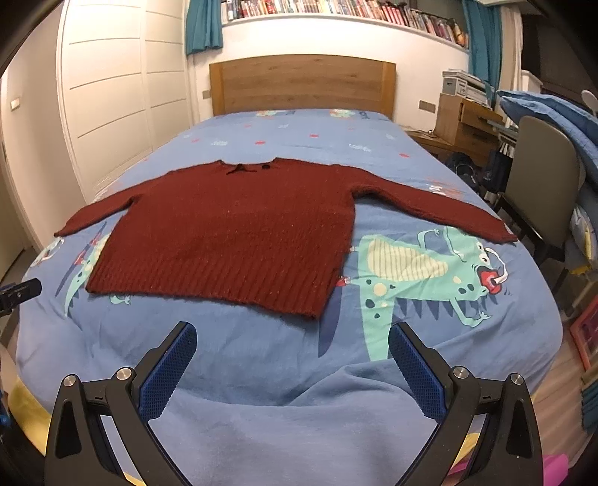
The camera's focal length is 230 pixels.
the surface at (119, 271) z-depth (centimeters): 30.9
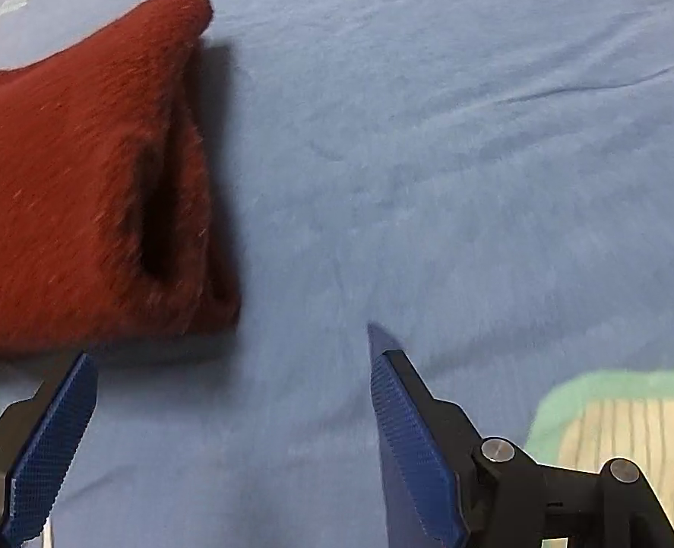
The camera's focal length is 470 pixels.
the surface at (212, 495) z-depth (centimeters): 18.2
